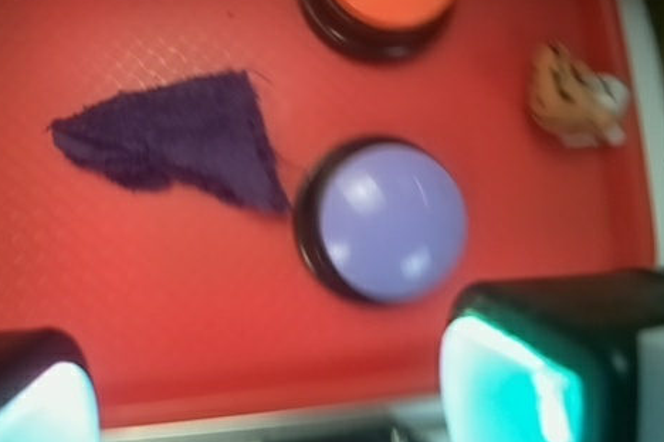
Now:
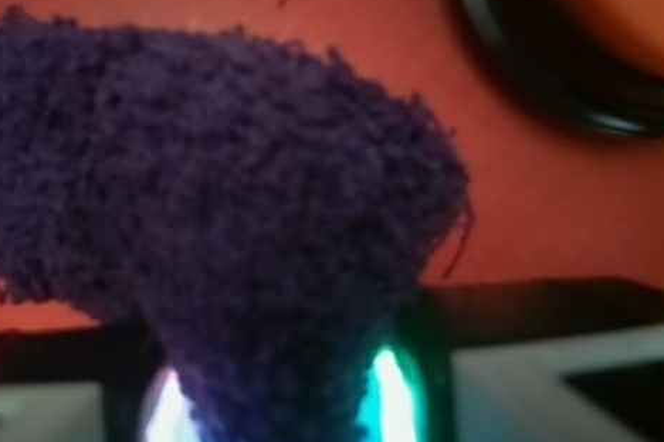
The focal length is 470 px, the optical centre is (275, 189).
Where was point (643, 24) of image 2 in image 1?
[371, 5]
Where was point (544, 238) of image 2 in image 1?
[355, 106]
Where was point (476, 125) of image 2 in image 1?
[318, 58]
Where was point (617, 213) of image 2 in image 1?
[390, 92]
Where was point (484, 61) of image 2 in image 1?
[320, 29]
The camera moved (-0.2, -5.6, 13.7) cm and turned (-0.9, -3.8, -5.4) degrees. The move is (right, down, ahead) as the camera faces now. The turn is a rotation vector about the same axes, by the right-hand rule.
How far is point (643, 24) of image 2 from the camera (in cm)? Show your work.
In image 1: (371, 5)
Lens distortion: too large to triangulate
Depth: about 8.6 cm
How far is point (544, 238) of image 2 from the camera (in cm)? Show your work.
In image 1: (355, 106)
Lens distortion: too large to triangulate
Depth: about 11.3 cm
